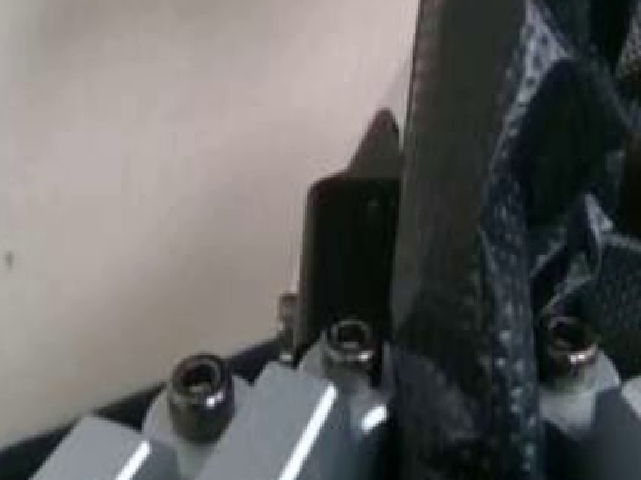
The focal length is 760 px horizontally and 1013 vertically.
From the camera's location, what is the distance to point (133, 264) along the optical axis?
0.374 m

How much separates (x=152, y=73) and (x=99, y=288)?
0.102 meters

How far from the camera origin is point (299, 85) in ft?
1.146

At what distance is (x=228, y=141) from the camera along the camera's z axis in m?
0.350

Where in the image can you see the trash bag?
[561,99]

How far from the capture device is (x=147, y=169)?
13.36 inches

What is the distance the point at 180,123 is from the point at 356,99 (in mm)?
91

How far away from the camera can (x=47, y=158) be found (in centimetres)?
31.1

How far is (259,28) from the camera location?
31.8 centimetres

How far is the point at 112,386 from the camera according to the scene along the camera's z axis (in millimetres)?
426

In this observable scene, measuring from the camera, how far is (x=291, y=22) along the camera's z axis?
1.062ft

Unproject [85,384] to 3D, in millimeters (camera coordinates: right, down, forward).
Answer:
(-124, 57, 414)

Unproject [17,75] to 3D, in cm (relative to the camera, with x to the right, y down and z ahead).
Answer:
(-11.3, -4.6, 28.2)
